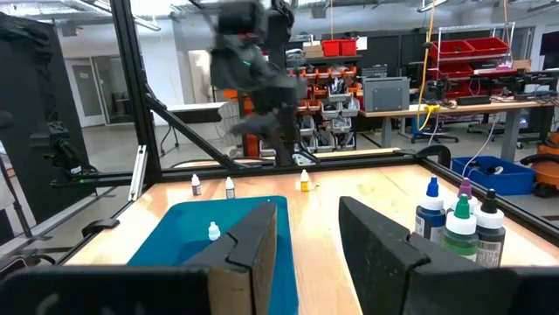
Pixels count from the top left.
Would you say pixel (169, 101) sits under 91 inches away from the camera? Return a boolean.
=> false
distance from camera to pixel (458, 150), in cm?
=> 338.9
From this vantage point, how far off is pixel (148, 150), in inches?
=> 29.7
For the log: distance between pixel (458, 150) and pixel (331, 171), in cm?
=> 330.9
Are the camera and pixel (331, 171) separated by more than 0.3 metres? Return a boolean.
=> true
